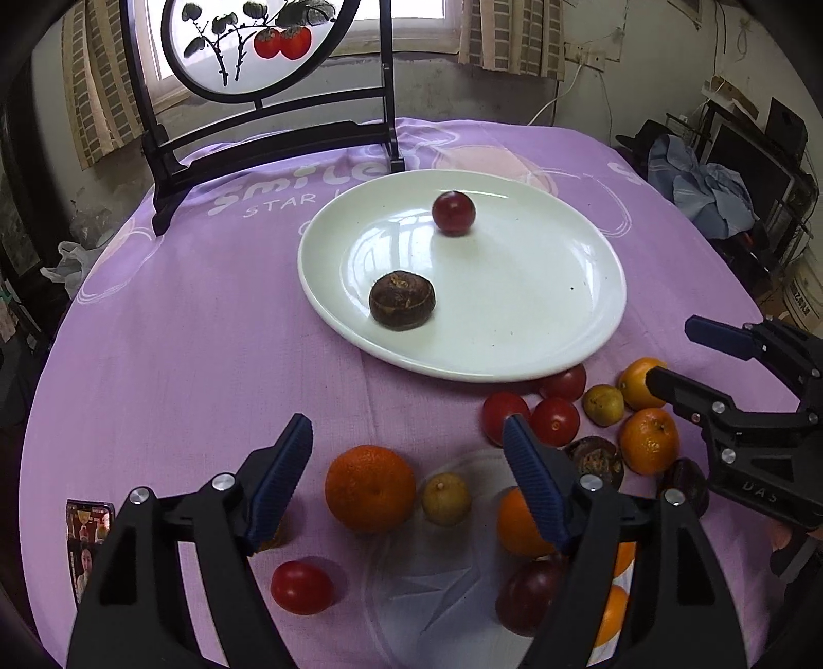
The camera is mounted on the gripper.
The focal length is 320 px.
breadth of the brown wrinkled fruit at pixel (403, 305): 4.2 cm.
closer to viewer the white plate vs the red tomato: The white plate.
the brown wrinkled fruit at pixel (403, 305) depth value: 19.1 cm.
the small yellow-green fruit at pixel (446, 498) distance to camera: 13.5 cm.
